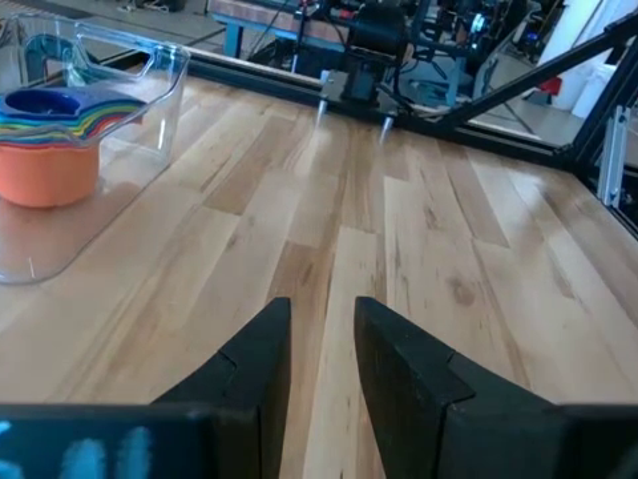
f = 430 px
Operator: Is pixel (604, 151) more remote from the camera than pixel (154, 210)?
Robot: Yes.
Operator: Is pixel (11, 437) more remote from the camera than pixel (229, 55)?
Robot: No.
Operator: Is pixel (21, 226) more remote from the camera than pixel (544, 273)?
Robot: No.
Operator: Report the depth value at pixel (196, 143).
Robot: Around 49.4 cm.
